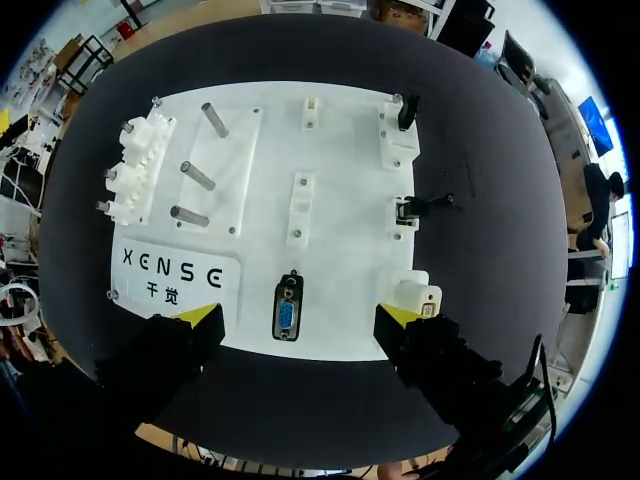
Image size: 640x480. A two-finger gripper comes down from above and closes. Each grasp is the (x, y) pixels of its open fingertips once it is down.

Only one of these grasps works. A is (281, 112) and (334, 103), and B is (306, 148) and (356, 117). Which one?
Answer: A

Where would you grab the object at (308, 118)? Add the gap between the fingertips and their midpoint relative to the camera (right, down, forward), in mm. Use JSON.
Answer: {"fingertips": [[291, 112], [329, 114]], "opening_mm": 35, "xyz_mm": [2, -107, 168]}

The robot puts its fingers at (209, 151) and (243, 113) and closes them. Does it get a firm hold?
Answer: Yes

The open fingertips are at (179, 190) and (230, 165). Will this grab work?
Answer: Yes

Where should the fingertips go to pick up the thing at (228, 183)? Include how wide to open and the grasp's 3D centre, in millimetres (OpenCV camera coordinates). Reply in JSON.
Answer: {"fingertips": [[161, 187], [260, 158]], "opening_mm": 88, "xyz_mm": [-79, -47, 144]}

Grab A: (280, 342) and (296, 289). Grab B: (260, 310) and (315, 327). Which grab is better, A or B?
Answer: B

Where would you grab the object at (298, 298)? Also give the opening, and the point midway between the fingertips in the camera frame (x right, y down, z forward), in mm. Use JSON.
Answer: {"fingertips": [[262, 300], [318, 307]], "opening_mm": 38, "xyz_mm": [-12, 48, 137]}

